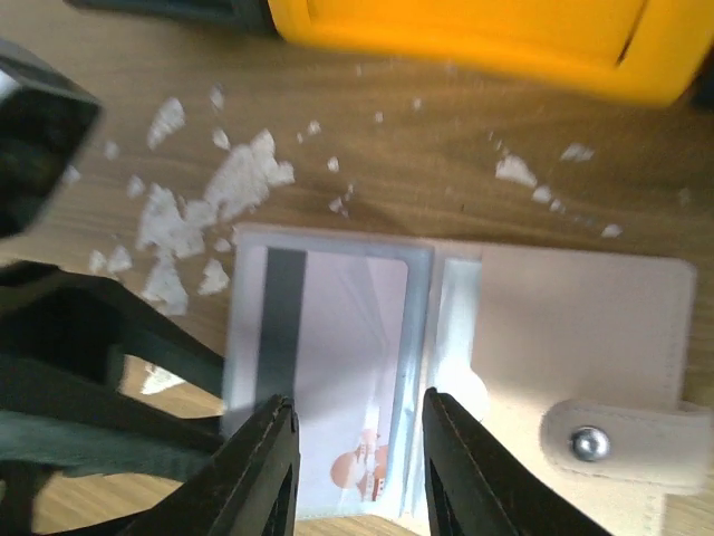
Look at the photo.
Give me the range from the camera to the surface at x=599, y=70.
10.5 centimeters, roughly.

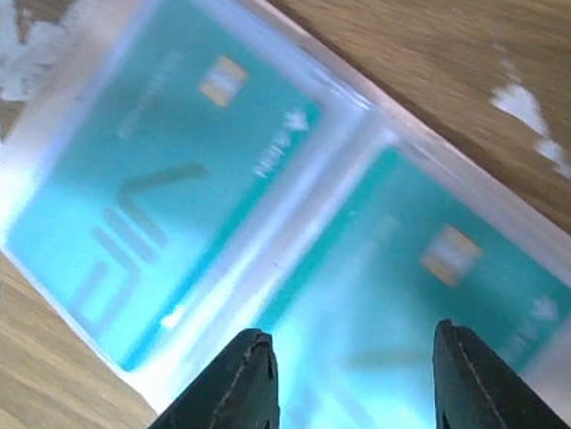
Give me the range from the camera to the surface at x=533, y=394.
6.8 centimeters, roughly.

